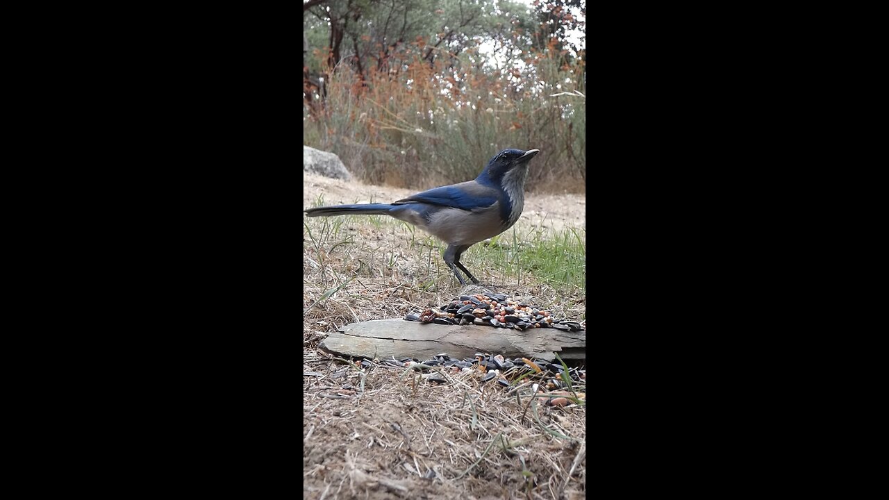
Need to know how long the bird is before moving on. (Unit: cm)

28.3 cm.

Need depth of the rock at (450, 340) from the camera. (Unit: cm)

89.9 cm.

